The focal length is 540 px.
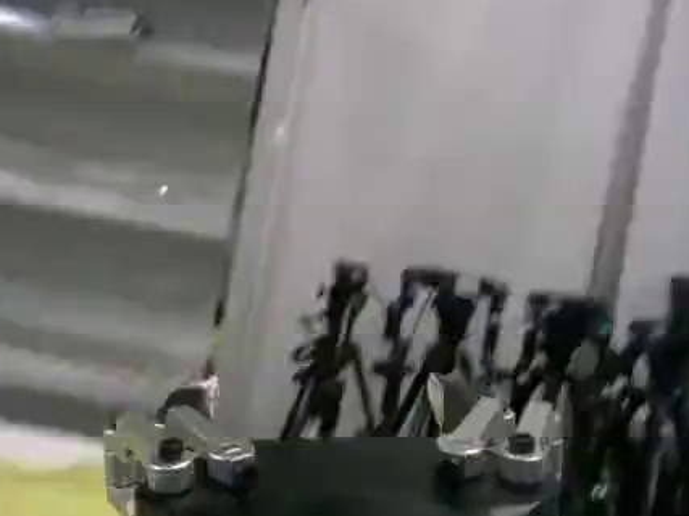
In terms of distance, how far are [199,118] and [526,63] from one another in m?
0.98

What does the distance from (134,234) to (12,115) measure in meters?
0.48

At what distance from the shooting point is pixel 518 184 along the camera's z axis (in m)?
1.67

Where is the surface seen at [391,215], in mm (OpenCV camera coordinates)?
(139, -128, 1640)

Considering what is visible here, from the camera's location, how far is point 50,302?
122.5 centimetres

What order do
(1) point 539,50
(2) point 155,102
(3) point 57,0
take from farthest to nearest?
1. (1) point 539,50
2. (2) point 155,102
3. (3) point 57,0

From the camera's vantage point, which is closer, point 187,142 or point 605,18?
point 187,142

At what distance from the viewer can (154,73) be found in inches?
56.03

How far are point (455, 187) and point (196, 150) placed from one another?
0.77 m

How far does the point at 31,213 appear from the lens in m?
1.44

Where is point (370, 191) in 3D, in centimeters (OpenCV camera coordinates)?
(7.6, -20.0, 163.3)

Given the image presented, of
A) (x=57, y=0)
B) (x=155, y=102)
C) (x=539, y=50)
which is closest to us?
(x=57, y=0)

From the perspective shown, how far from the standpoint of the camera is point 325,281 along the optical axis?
5.282ft

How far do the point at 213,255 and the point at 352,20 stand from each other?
809 millimetres

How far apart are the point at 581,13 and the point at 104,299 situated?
159.6cm

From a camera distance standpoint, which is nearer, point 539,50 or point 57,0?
point 57,0

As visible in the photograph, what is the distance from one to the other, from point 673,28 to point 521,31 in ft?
1.50

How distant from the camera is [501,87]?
1.65 meters

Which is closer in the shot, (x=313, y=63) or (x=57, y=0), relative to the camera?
(x=57, y=0)

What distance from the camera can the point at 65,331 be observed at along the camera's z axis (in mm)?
1075

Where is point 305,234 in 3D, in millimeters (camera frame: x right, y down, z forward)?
(-118, -69, 1612)

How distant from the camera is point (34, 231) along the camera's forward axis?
1.44 m

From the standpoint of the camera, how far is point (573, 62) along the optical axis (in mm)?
1658
